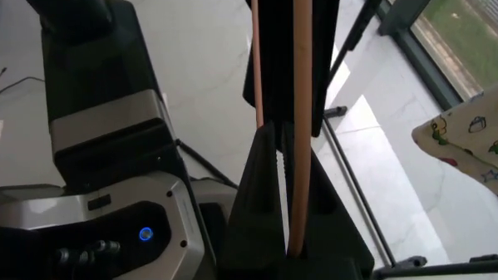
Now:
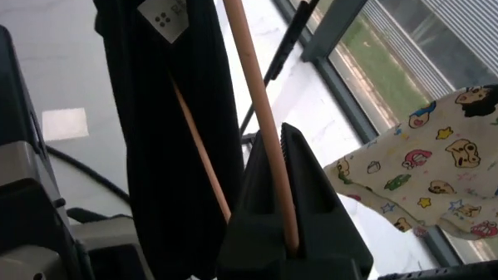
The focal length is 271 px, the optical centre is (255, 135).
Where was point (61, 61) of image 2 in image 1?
[152, 46]
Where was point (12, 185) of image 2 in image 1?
[146, 123]
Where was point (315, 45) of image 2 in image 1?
[394, 16]
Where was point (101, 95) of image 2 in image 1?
[186, 76]
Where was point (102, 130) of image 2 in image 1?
[187, 106]
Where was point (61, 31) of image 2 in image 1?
[152, 21]
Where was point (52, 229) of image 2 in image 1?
[175, 161]
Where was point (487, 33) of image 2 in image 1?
out of view
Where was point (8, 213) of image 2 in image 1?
[144, 146]
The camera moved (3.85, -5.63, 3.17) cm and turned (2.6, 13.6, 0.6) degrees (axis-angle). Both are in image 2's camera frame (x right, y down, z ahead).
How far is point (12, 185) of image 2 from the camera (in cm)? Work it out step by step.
In image 1: (146, 123)
Lens distortion: too large to triangulate
Depth by eye ~ 29.9 cm
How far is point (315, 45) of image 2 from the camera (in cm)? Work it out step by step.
In image 1: (394, 16)
Lens distortion: small
Corrected for the turn = (394, 16) rotated by (-2.6, -13.6, -0.6) degrees = (318, 39)
Shift in y = 39 - 45 = -6 px, too small to triangulate
Depth by eye ~ 179.7 cm
